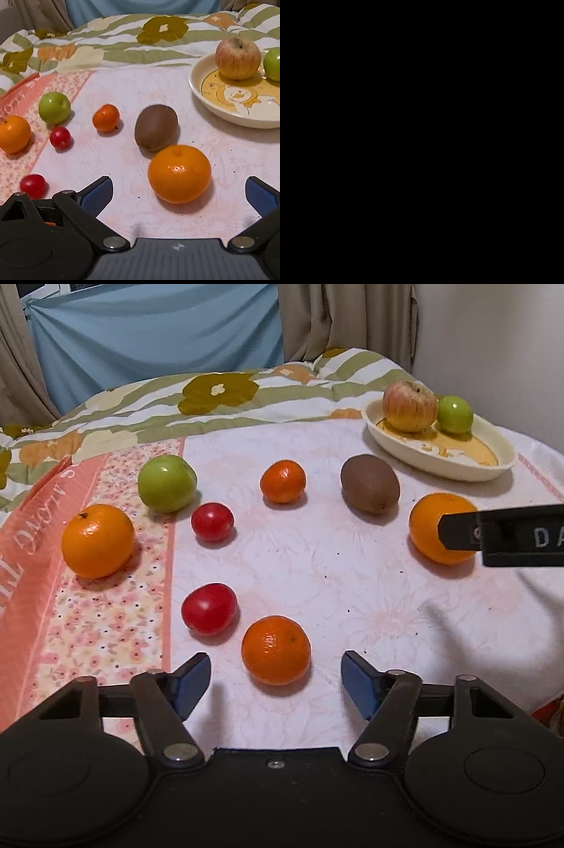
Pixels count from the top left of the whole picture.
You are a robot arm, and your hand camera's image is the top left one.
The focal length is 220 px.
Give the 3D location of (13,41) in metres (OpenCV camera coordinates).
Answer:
(-0.843, -0.598, 1.132)

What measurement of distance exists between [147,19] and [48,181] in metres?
1.052

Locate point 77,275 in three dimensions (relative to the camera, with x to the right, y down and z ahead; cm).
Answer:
(-1.7, 3.4, 4.6)

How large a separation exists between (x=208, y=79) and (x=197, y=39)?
22.67 inches

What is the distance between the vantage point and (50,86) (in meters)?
0.446

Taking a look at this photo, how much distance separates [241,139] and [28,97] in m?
0.427

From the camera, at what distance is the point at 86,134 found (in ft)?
1.018

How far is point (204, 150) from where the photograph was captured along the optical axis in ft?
0.802

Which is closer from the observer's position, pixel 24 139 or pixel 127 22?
pixel 24 139

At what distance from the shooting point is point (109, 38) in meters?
1.031

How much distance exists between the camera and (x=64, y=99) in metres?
0.330

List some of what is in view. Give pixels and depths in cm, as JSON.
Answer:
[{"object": "flower-patterned quilt", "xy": [162, 31], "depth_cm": 92.2}, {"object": "table", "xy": [277, 157], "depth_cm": 21.1}, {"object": "duck-printed dish", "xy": [250, 119], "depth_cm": 21.8}]

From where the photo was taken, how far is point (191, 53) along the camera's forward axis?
79.7 cm

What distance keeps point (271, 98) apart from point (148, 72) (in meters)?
0.223

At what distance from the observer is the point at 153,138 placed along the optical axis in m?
0.243

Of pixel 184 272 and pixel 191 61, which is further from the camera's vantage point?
pixel 191 61

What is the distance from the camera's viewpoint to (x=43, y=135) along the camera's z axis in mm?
331

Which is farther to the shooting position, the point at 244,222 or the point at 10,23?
the point at 10,23
